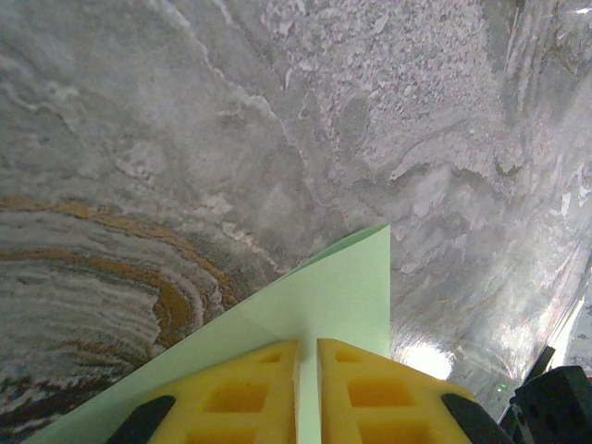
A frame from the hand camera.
Camera distance of the spot at pixel [528, 187]? Answer in inches. No need to be exact. Write numbers in words.
Eight inches.
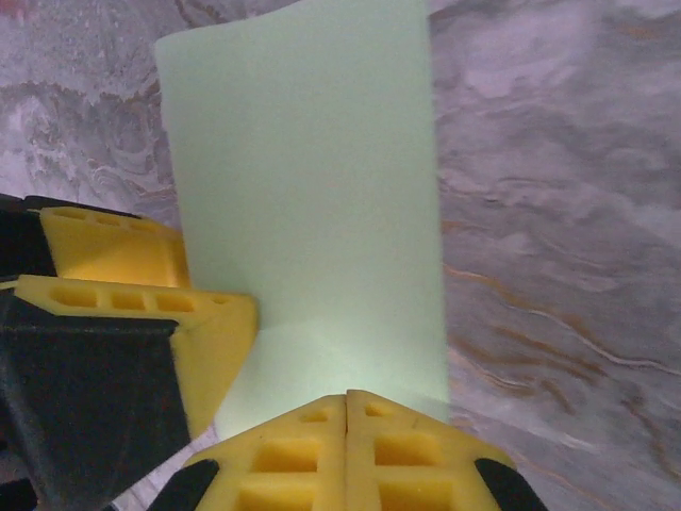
Camera distance of the spot at pixel [415, 235]? Answer in inches. No need to be exact. Write numbers in words.
Four inches.
